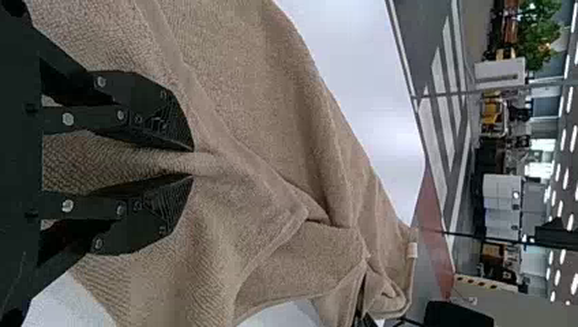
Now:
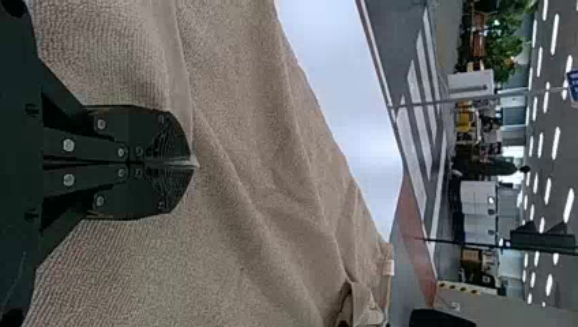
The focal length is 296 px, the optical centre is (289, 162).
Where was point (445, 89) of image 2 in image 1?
[471, 78]
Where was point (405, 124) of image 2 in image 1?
[428, 115]
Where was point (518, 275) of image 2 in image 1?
[541, 273]
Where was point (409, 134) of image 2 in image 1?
[432, 125]
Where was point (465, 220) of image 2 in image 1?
[487, 214]
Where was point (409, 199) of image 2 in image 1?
[430, 192]
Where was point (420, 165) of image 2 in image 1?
[442, 157]
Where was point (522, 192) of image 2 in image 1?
[551, 188]
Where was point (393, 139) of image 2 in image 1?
[416, 132]
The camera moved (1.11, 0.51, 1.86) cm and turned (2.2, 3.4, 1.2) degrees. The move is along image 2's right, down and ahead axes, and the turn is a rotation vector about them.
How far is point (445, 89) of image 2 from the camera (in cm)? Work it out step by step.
Match in image 1: (471, 78)
Lens distortion: small
Without the rotation = (471, 78) rotated by (-2.2, -3.4, -1.2) degrees = (444, 89)
Parallax in x = 444 - 445 = -1 px, too small to triangulate
Depth ≈ 666.8 cm
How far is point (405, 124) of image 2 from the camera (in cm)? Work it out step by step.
Match in image 1: (428, 115)
Lens distortion: small
Without the rotation = (428, 115) rotated by (-2.2, -3.4, -1.2) degrees = (406, 125)
Parallax in x = 406 - 405 = 1 px, too small to triangulate
Depth ≈ 412.5 cm
